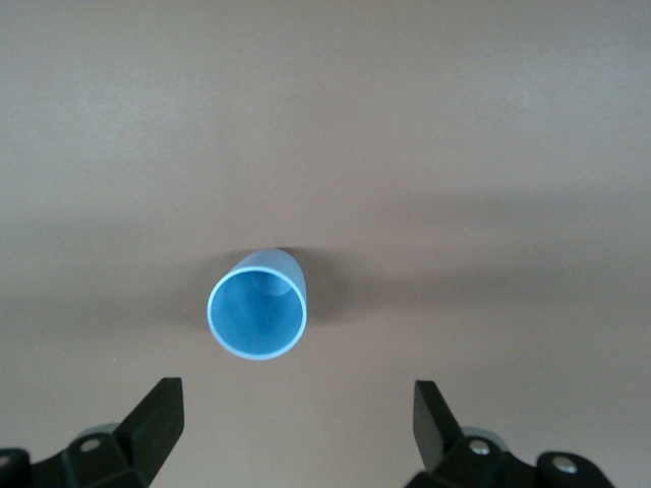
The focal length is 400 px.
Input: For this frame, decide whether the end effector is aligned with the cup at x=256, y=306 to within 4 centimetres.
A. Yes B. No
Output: B. No
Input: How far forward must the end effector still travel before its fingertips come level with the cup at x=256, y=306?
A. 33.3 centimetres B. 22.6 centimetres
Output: B. 22.6 centimetres
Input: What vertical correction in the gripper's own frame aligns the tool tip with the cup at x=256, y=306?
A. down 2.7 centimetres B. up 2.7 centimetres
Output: A. down 2.7 centimetres
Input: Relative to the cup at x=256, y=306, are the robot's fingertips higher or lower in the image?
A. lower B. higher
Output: A. lower
